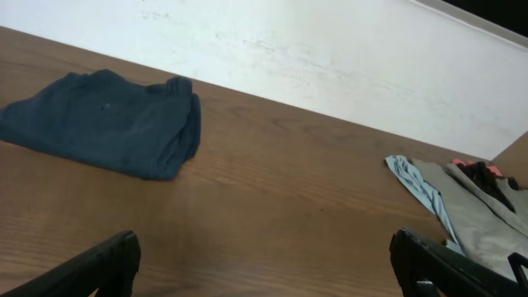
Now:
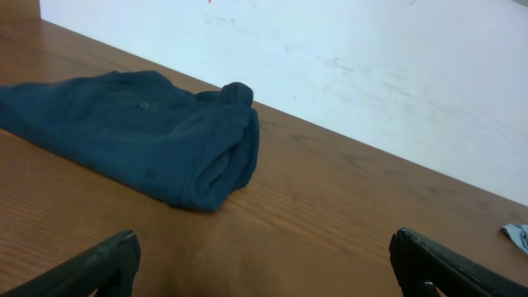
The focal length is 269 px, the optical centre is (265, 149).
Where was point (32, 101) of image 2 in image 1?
[23, 119]
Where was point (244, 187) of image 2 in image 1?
[192, 158]
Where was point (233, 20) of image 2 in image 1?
[166, 14]
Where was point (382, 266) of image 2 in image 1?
[287, 197]
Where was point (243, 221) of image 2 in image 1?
[193, 181]
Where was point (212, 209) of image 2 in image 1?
[171, 177]
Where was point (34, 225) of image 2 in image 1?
[59, 204]
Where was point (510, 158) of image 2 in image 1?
[397, 106]
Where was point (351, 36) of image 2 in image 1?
[268, 23]
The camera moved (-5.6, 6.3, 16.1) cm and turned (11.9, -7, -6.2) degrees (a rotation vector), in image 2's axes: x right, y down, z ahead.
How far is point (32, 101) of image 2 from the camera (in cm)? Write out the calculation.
In image 1: (23, 119)
Lens distortion: small
With the camera's turn undone = (23, 119) rotated by (-11.9, 7, 6.2) degrees = (80, 153)
Disparity in y = 153 - 101 = 52 px
Pixels from centre = 153 - 149 = 4 px
Depth = (focal length · move down - pixels from centre · move ahead) / disparity = (269 · 6.3 - 4 · 16.1) / 52 = (1694.7 - 64.4) / 52 = 1630.3 / 52 = 31.4 cm
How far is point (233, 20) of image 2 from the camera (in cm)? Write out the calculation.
In image 1: (166, 14)
Lens distortion: small
With the camera's turn undone = (166, 14) rotated by (-11.9, 7, 6.2) degrees = (218, 74)
Disparity in y = 74 - 20 = 54 px
Pixels from centre = 74 - 149 = -75 px
Depth = (focal length · move down - pixels from centre · move ahead) / disparity = (269 · 6.3 - (-75) · 16.1) / 54 = (1694.7 - (-1207.5)) / 54 = 2902.2 / 54 = 53.7 cm
